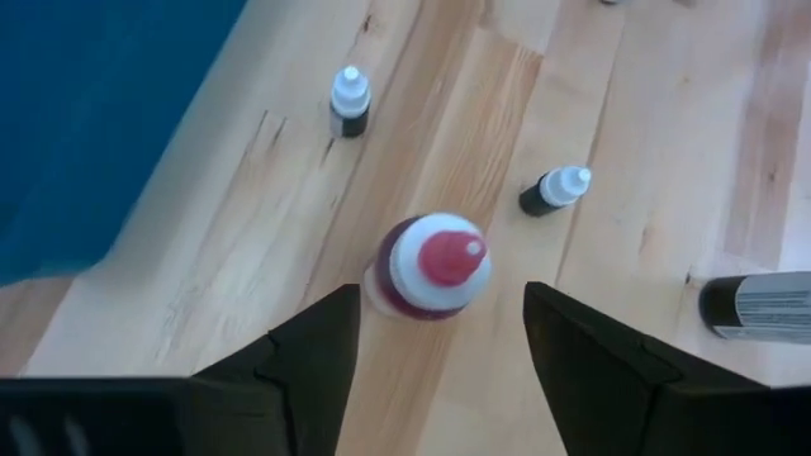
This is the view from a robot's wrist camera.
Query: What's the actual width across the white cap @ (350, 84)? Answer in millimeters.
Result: Roughly 17 mm.
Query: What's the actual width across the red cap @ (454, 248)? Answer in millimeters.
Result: Roughly 17 mm.
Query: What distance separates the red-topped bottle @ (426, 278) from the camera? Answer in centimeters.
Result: Roughly 11.3 cm.
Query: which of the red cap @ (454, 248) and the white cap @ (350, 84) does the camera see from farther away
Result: The white cap.
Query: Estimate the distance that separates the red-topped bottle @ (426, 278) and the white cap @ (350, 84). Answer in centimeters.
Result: Roughly 10.5 cm.
